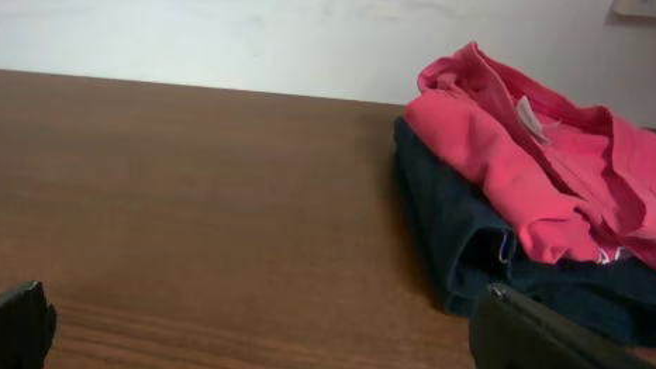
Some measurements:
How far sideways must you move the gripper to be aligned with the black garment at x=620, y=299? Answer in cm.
right 23.5 centimetres

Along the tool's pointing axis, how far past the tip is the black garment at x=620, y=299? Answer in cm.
15.6 centimetres

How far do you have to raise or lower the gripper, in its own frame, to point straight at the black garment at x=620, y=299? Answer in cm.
down 14.8 centimetres

